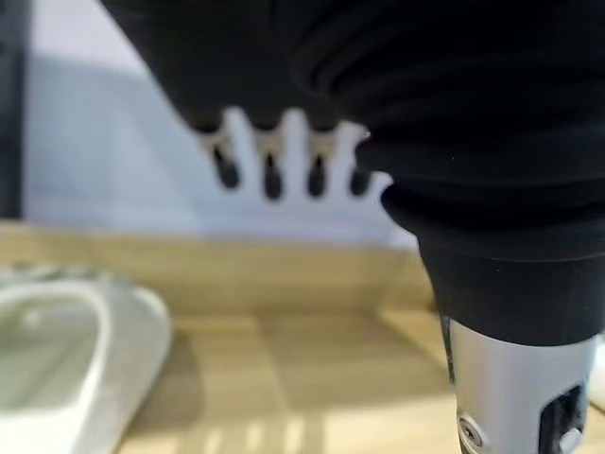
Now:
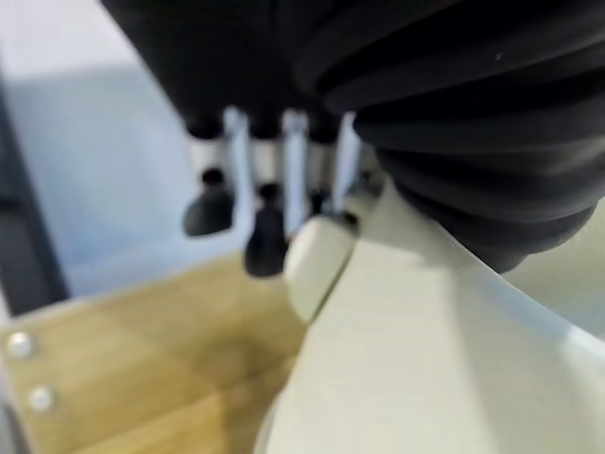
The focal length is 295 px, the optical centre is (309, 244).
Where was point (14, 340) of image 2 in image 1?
out of view
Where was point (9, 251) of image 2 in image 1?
out of view
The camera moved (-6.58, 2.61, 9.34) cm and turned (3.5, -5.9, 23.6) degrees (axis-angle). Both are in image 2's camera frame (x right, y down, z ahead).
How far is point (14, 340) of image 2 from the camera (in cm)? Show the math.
Match in image 1: out of view, so can't triangulate
Estimated depth: about 21.0 cm
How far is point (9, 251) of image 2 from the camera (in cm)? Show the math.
Match in image 1: out of view, so can't triangulate
Estimated depth: about 24.4 cm
